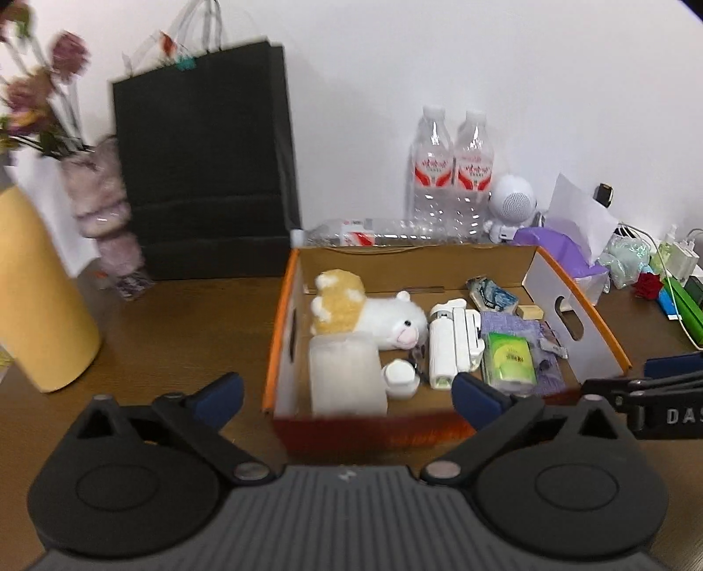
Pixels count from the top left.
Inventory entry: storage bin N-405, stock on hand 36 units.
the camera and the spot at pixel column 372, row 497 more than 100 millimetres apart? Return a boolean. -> False
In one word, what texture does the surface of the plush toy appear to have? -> Fluffy
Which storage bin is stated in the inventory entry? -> The stated storage bin is N-405.
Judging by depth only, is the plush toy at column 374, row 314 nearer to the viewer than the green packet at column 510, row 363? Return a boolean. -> False
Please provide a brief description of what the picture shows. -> A robotic gripper is positioned before a wooden table that holds an open box of assorted items, with a black bag, plastic bottles and flowers in a vase nearby.
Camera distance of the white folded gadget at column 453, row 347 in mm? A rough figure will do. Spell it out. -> Three hundred eleven millimetres
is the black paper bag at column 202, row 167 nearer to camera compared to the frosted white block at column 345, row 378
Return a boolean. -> False
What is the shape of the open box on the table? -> The open box is rectangular.
